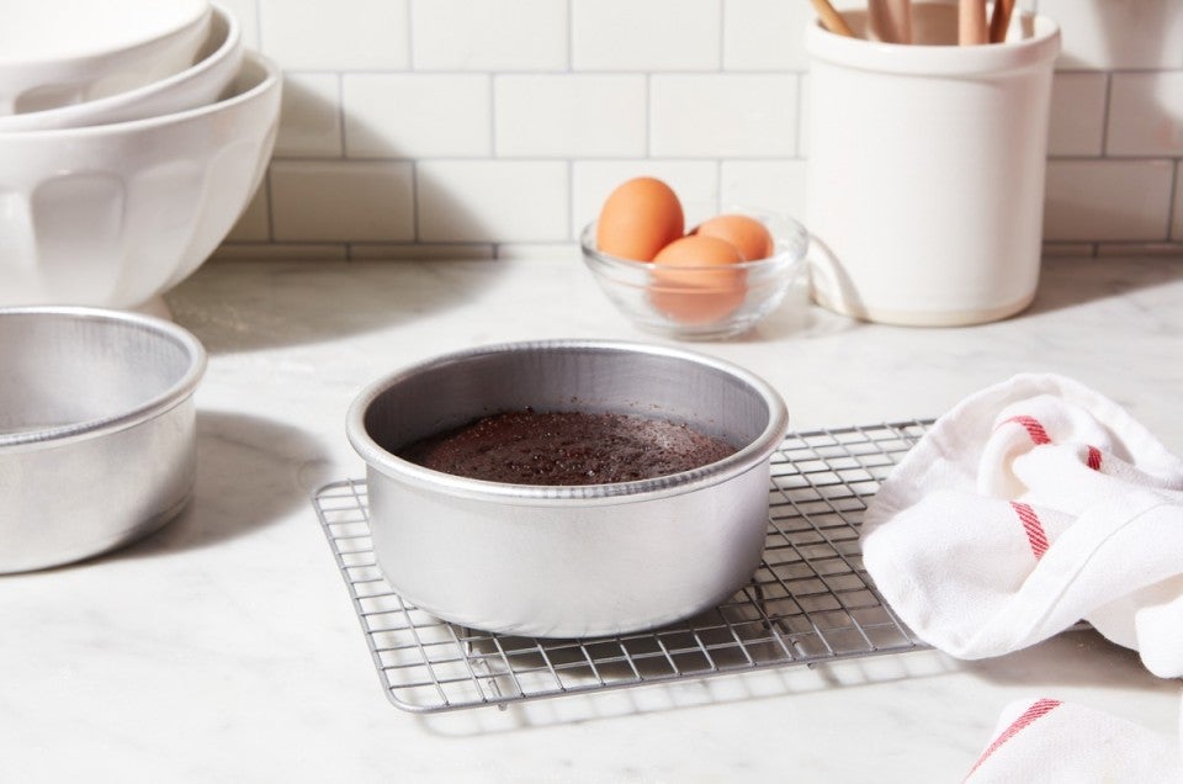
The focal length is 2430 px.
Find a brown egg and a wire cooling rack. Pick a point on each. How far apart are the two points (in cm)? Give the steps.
Brown egg: pixel (698, 280), depth ≈ 123.4 cm
Wire cooling rack: pixel (712, 642), depth ≈ 93.2 cm
Difference across the image ≈ 15.3 cm
Depth difference = 123.4 − 93.2 = 30.2 cm
Distance = √(difference across the image² + depth difference²) = √(15.3² + 30.2²) = 33.9 cm
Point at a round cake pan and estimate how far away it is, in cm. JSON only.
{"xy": [568, 525], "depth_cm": 87.8}
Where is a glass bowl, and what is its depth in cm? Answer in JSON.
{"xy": [703, 286], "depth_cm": 123.7}
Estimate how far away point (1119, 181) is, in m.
1.413
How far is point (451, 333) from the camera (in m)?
1.297
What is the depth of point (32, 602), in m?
0.970
